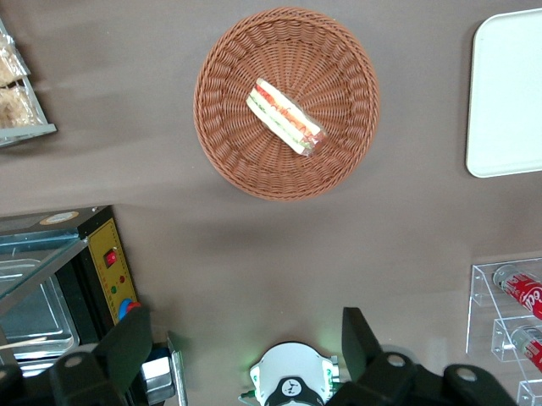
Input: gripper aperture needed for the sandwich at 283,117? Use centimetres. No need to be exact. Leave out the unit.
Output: 5
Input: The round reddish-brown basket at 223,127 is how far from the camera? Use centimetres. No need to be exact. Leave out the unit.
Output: 56
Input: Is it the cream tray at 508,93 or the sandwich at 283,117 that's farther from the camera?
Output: cream tray
